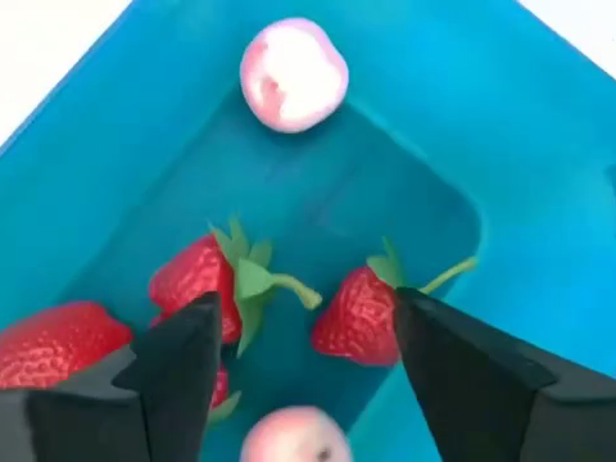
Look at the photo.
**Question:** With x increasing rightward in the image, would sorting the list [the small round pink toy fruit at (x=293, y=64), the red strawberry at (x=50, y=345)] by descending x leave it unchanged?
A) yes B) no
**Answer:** A

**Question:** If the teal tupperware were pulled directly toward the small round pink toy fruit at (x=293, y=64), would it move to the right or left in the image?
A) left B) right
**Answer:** A

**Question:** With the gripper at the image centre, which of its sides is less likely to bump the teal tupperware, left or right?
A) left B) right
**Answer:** A

